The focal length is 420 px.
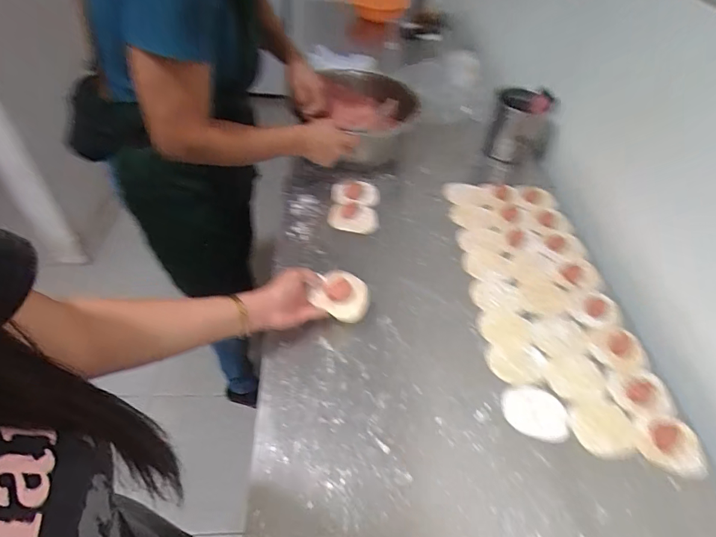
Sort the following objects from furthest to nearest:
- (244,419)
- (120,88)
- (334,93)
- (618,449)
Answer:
(244,419), (334,93), (120,88), (618,449)

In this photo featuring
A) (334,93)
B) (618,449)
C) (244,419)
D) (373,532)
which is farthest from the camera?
(244,419)

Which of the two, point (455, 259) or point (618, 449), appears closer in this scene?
point (618, 449)

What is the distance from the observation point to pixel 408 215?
833 mm

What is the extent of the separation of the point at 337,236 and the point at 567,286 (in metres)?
0.42

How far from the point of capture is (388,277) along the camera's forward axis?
732 mm

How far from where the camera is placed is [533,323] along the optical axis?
0.69m

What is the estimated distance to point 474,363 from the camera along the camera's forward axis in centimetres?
63.2

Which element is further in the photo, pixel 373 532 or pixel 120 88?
pixel 120 88

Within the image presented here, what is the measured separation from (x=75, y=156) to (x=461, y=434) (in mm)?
865

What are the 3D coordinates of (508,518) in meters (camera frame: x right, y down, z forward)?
(0.176, 0.291, 0.492)

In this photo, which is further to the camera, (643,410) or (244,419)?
(244,419)

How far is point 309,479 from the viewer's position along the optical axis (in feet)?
1.66

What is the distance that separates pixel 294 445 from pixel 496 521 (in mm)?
254

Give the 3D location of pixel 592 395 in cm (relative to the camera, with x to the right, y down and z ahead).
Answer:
(33.9, 18.4, 60.8)

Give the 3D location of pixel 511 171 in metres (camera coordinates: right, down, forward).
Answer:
(0.352, -0.222, 0.968)

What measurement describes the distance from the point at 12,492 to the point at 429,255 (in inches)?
26.06

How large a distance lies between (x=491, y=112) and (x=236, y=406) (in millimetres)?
1133

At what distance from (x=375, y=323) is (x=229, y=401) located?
884 millimetres

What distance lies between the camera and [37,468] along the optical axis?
0.636 ft

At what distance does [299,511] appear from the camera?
483 millimetres

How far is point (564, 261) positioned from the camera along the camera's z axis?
0.77 metres

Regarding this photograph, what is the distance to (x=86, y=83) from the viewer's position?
73.8 cm
